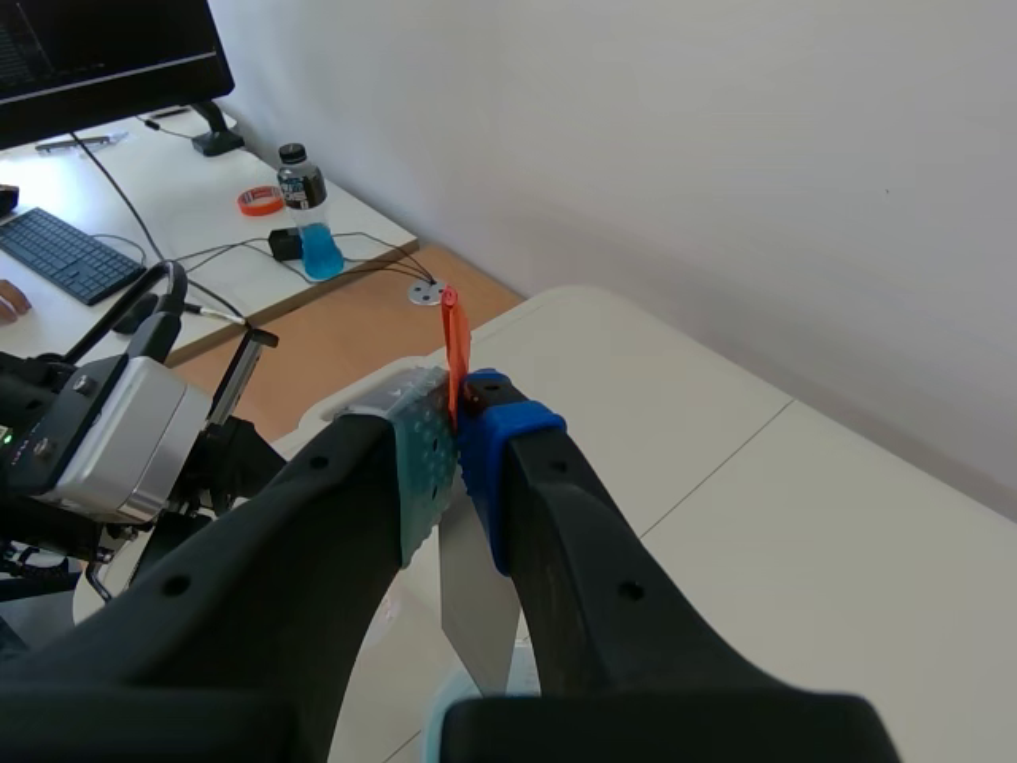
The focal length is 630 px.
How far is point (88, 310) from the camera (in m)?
1.026
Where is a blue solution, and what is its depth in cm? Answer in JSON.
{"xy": [323, 258], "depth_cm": 106.9}
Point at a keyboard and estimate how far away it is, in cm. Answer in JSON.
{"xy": [65, 255], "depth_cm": 112.8}
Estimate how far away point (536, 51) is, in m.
0.757
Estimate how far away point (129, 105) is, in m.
1.179
